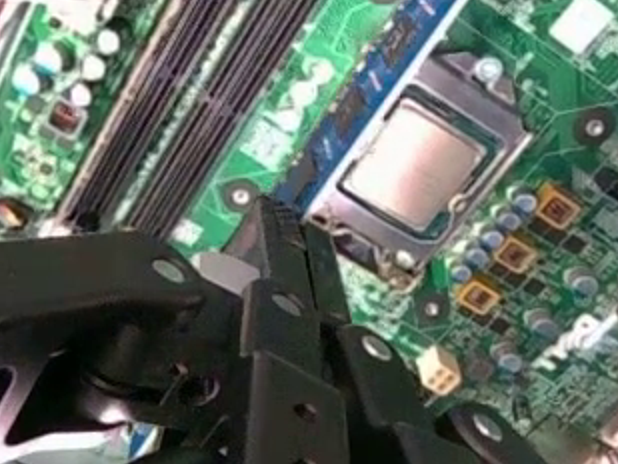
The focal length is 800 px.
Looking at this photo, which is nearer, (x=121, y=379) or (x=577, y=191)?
(x=121, y=379)

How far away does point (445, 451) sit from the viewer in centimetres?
10.3

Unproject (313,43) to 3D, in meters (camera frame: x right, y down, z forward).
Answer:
(0.001, -0.053, 0.232)

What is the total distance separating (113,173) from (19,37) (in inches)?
1.95

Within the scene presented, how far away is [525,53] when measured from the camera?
0.234 metres

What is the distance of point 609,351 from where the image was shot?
0.917ft

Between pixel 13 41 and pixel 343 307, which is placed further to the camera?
pixel 13 41

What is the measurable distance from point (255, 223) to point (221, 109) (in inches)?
3.25

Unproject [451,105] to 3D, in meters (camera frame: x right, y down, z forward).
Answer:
(0.040, -0.036, 0.234)

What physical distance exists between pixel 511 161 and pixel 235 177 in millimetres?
82

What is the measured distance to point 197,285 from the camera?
0.120 m

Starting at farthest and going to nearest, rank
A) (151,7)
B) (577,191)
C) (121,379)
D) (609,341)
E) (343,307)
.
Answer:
(609,341)
(577,191)
(151,7)
(343,307)
(121,379)

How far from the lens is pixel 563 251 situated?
0.860 feet

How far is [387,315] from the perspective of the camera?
271 mm

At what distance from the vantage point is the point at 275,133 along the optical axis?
0.797 feet

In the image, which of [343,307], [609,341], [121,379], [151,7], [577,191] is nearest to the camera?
[121,379]

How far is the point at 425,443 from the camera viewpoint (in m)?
0.102

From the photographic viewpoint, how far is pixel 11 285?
9.4 cm

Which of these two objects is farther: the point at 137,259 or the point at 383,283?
the point at 383,283

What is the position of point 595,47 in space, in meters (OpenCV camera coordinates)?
(0.078, -0.051, 0.233)

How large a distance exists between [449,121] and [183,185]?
0.264ft

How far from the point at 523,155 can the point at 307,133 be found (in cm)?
6.5

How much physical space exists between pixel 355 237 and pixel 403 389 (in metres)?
0.131
